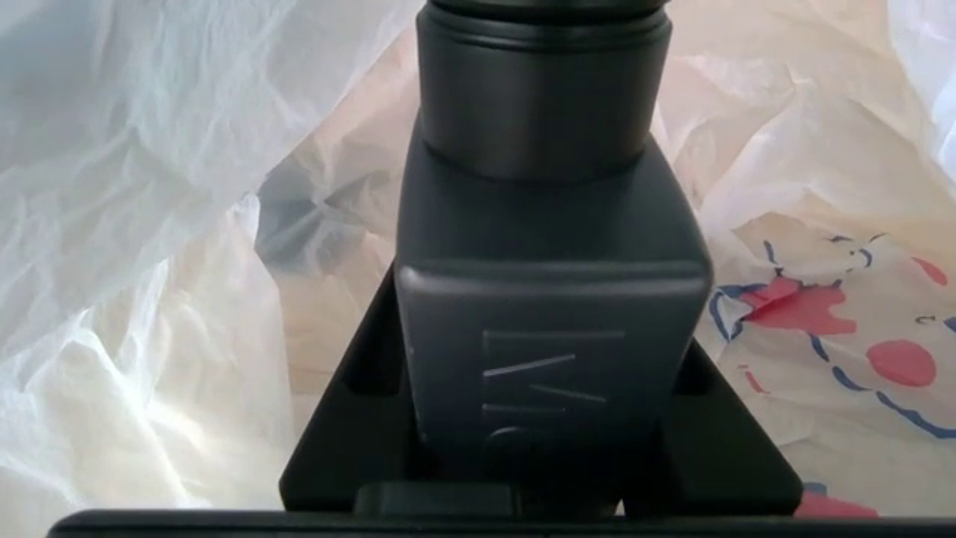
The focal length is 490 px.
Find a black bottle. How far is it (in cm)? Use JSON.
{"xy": [556, 274], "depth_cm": 5.5}
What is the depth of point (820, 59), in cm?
15.6
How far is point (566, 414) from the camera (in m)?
0.069
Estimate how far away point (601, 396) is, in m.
0.066
